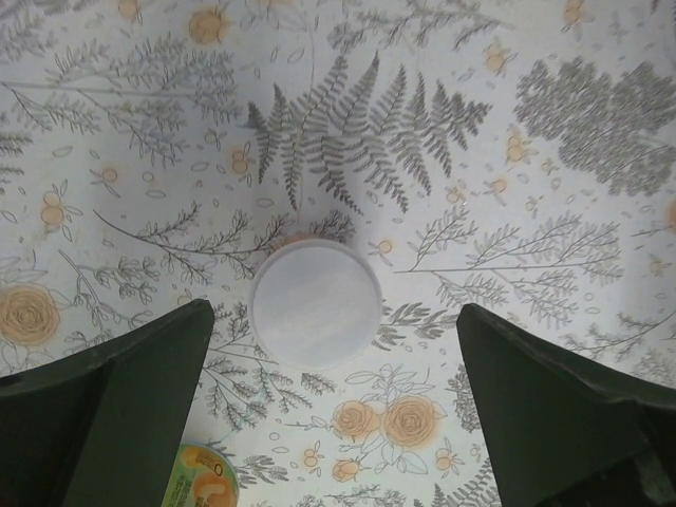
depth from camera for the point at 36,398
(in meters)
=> 0.065
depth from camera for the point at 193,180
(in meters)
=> 0.254
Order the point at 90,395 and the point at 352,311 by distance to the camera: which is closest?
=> point at 90,395
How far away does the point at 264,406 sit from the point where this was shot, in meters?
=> 0.278
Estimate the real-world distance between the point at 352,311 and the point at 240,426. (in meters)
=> 0.140
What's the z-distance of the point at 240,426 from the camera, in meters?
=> 0.278
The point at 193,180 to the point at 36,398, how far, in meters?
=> 0.206
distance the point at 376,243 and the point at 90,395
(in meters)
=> 0.210
